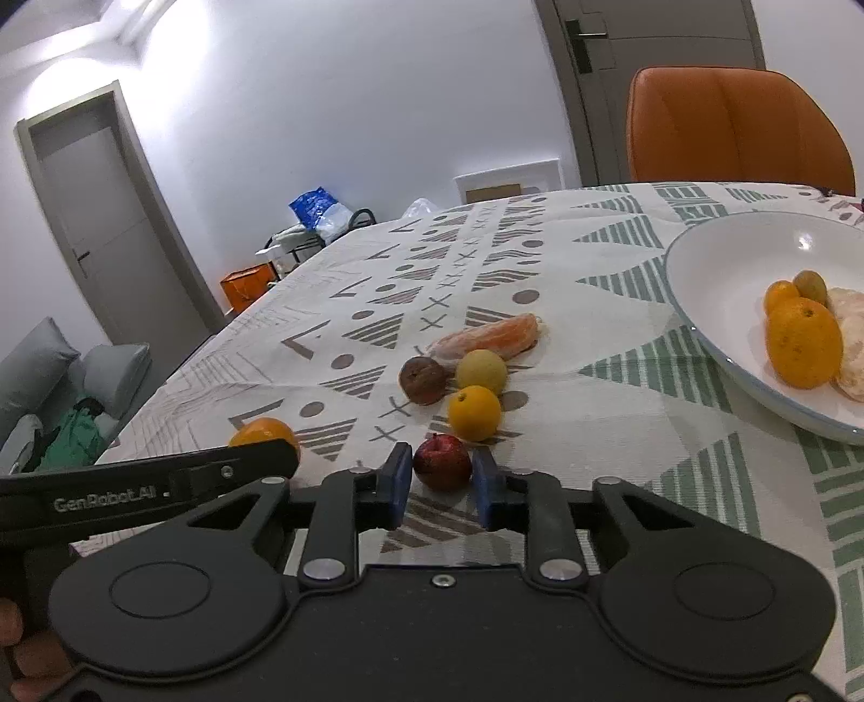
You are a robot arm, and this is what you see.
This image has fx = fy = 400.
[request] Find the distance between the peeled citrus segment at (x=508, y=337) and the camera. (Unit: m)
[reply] 0.213 m or so.
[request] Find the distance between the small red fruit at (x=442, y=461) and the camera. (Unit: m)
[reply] 0.146 m or so.
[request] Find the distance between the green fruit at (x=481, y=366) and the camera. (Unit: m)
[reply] 0.194 m or so.
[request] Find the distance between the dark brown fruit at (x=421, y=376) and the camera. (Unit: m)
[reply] 0.204 m or so.
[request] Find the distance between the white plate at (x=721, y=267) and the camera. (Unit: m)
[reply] 0.197 m or so.
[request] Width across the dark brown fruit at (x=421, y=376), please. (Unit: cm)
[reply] About 2.5 cm across.
